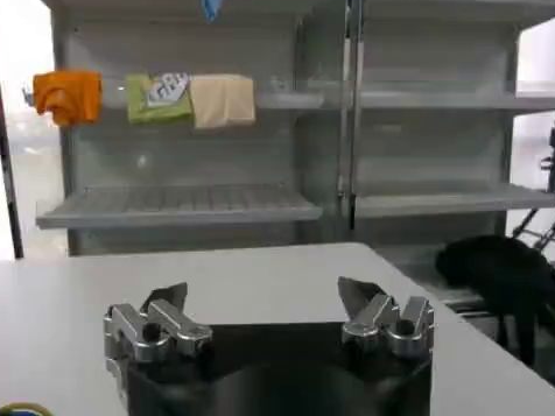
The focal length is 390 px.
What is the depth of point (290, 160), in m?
1.632
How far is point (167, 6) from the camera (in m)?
1.332
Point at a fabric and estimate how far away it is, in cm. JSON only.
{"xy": [67, 89], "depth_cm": 110.5}
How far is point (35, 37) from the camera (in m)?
1.594
